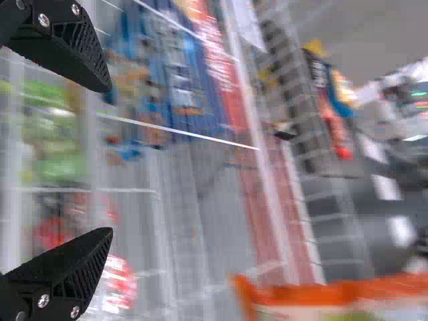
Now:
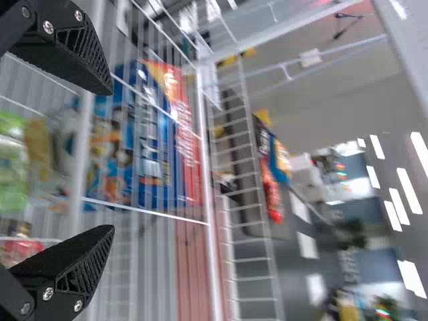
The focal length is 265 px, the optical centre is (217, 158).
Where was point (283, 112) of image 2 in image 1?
[338, 36]
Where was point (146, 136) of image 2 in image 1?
[174, 65]
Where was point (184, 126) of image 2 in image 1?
[214, 47]
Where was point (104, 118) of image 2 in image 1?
[130, 57]
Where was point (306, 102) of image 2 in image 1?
[365, 17]
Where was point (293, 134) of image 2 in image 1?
[354, 61]
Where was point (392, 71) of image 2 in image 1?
out of view
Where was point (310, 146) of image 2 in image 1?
[377, 72]
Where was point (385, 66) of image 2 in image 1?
out of view
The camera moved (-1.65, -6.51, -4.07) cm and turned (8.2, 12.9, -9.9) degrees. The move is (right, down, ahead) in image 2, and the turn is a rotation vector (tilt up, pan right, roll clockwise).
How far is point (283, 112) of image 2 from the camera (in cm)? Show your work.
Same point in image 1: (338, 36)
Lens distortion: small
With the camera's turn undone = (338, 36) rotated by (-8.2, -12.9, 9.9) degrees = (281, 101)
Shift in y = 101 − 112 = -11 px
Pixels from centre = 101 − 158 = -57 px
Depth = (focal length × move down − pixels from centre × move ahead) ÷ shift = (265 × (-6.51) − (-57) × (-4.07)) ÷ (-11) = (-1725.15 − 231.99) ÷ (-11) = -1957.14 ÷ (-11) = 177.9 cm
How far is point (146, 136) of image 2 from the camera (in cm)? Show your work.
Same point in image 1: (174, 65)
Lens distortion: small
With the camera's turn undone = (174, 65) rotated by (-8.2, -12.9, 9.9) degrees = (127, 91)
Shift in y = 91 − 136 = -45 px
Pixels from centre = 91 − 158 = -67 px
Depth = (focal length × move down − pixels from centre × move ahead) ÷ shift = (265 × (-6.51) − (-67) × (-4.07)) ÷ (-45) = (-1725.15 − 272.69) ÷ (-45) = -1997.84 ÷ (-45) = 44.4 cm
